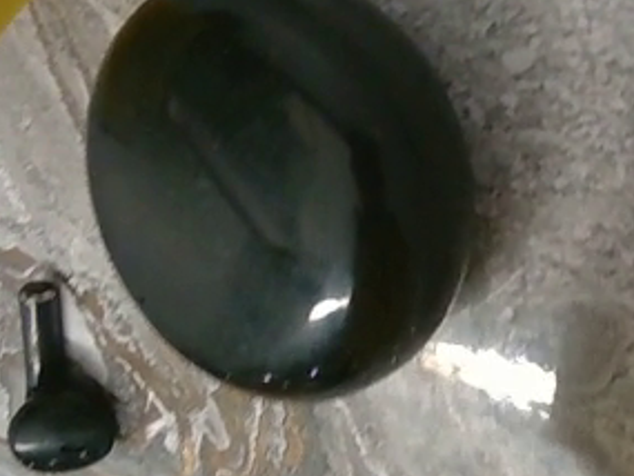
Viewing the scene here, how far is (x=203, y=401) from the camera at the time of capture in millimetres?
141

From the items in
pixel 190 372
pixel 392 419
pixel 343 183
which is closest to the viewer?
pixel 343 183

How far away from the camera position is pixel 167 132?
9.6 cm

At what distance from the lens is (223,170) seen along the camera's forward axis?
0.093 m

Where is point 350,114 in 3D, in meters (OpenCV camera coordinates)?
(0.003, -0.012, 0.085)

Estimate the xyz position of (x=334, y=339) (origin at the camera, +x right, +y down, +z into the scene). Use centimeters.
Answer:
(0.2, 1.0, 9.1)

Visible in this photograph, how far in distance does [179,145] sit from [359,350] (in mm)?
29

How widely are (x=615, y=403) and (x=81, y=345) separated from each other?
0.097 metres

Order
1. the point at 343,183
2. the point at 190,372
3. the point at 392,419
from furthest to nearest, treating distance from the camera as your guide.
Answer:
1. the point at 190,372
2. the point at 392,419
3. the point at 343,183

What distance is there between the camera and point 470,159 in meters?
0.095

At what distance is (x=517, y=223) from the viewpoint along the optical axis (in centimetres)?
9.4

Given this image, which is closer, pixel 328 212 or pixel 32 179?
pixel 328 212

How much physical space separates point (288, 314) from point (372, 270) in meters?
0.011

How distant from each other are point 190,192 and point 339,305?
0.069 ft

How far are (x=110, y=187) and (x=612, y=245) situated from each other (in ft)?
0.189

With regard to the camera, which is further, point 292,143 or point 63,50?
point 63,50

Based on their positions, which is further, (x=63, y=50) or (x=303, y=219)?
(x=63, y=50)

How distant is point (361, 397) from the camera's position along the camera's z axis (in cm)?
11.8

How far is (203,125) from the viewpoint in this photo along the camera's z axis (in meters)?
0.093

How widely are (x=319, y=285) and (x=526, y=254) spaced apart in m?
0.024

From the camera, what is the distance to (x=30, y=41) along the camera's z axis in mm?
139

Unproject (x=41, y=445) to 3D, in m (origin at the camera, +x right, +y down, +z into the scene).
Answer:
(-0.045, 0.035, 0.155)

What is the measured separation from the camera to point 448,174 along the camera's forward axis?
0.291 ft
